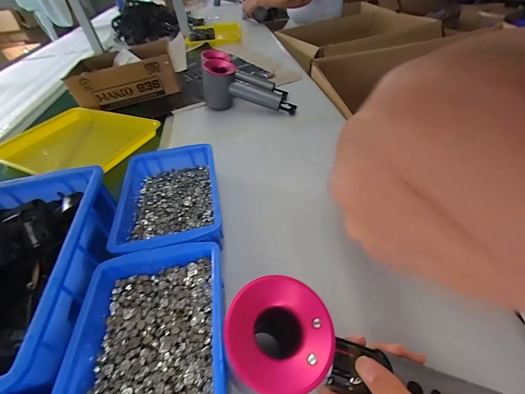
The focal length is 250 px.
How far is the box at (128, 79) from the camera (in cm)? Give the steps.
Opposite edges: (68, 90), (172, 63)
Real size ~ 32.3 cm
Size in pixels = sqrt((172 - 68)**2 + (90 - 63)**2) = 107 px
Depth = focal length * real size / size in pixels = 250 * 32.3 / 107 = 75.5 cm
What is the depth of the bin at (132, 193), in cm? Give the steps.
Opposite edges: (110, 230), (222, 229)
Real size ~ 16.8 cm
Size in pixels = sqrt((222 - 110)**2 + (230 - 229)**2) = 112 px
Depth = focal length * real size / size in pixels = 250 * 16.8 / 112 = 37.5 cm
